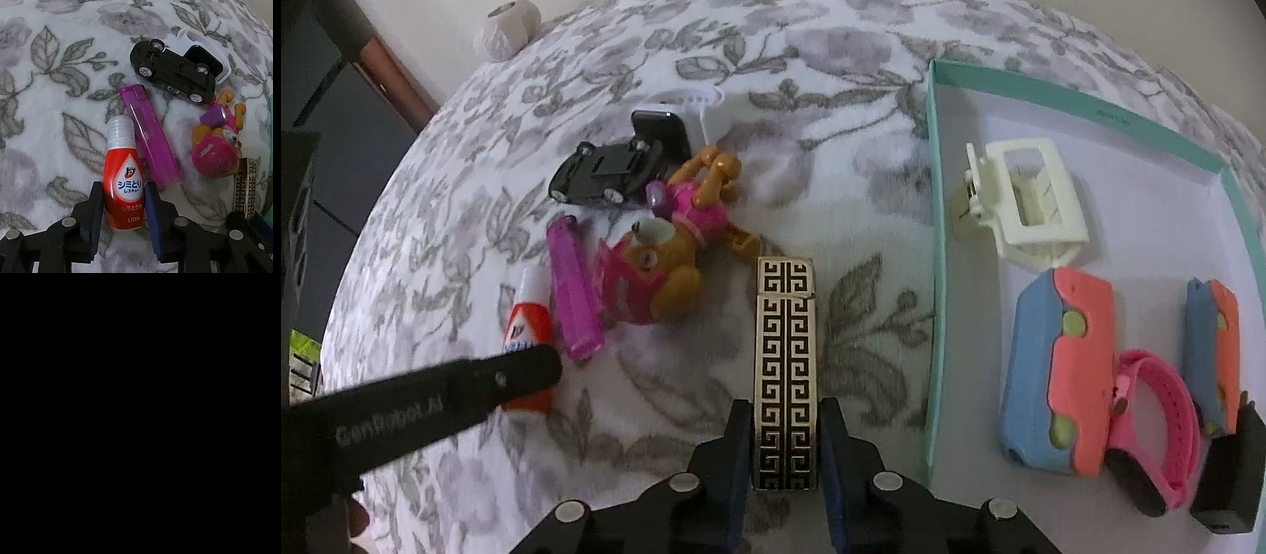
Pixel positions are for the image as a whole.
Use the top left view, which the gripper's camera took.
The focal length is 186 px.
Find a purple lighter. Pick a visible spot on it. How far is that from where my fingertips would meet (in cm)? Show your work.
Where the fingertips would meet: at (121, 188), depth ≈ 13.1 cm
Purple lighter: at (150, 138), depth ≈ 13.2 cm
Ahead = object depth − fingertip depth = 13.2 − 13.1 = 0.1 cm
Right of the fingertips ≈ 2.0 cm
Down from the fingertips ≈ -3.6 cm
Straight-line distance = √(ahead² + right² + down²) = √(0.1² + 2.0² + (-3.6)²) = 4.1 cm
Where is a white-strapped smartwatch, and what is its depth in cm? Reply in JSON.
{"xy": [201, 53], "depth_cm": 14.1}
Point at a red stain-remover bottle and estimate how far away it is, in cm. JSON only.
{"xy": [121, 162], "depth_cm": 11.5}
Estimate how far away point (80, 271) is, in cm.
11.0
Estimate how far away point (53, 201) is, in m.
0.117
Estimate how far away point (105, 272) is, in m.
0.113
